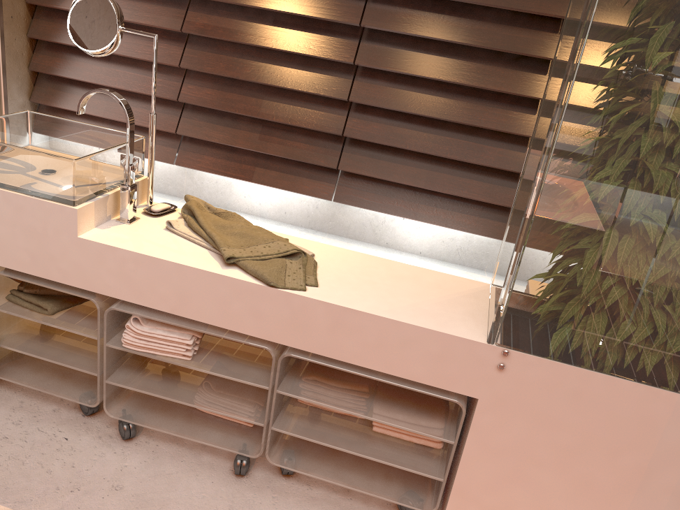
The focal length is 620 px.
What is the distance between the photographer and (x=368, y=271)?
170 cm

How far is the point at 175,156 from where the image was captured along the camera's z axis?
3.67 meters

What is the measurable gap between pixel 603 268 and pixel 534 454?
502 mm

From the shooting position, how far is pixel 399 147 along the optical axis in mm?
3311

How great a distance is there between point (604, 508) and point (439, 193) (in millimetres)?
2138

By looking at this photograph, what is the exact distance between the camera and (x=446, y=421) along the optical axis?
1623 millimetres

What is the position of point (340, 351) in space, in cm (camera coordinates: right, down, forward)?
(0, 24, 154)

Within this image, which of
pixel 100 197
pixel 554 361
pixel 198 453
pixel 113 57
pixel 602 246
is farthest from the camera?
pixel 113 57

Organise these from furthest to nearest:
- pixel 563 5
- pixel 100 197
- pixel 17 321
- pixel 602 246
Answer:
1. pixel 563 5
2. pixel 17 321
3. pixel 100 197
4. pixel 602 246

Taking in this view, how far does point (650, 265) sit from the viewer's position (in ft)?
4.19

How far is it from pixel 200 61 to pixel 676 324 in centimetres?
286

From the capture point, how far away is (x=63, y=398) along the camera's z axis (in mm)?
1835

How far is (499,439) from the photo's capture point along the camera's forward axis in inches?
59.6

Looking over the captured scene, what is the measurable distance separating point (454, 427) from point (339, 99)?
222 cm

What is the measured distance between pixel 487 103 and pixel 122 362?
222 cm

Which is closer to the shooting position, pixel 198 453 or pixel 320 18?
pixel 198 453

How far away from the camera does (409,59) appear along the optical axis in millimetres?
3162

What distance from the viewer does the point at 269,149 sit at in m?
3.49

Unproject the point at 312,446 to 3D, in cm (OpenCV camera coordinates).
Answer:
(-8, 56, 181)

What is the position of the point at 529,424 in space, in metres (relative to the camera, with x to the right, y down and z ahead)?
(0.45, 0.40, 1.48)

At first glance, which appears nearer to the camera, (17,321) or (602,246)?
(602,246)

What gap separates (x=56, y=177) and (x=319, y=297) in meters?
0.74

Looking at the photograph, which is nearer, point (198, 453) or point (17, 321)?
point (198, 453)
